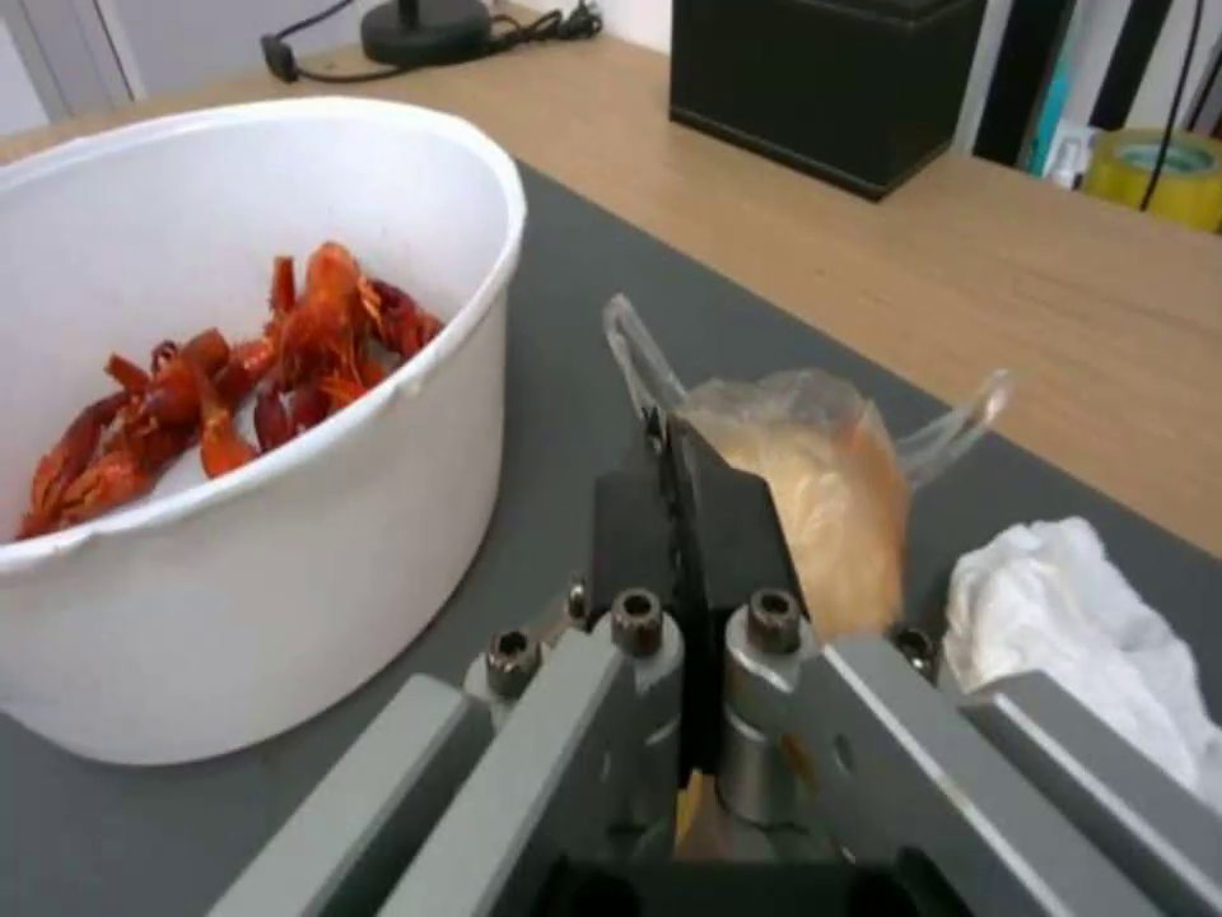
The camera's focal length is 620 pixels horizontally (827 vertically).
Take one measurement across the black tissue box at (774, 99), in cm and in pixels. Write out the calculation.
True size ~ 22.5 cm
Edge pixels: (670, 99), (961, 99)
Size in pixels = 961 - 670 = 291 px
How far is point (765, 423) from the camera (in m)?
0.206
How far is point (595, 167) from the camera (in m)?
0.496
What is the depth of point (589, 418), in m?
0.294
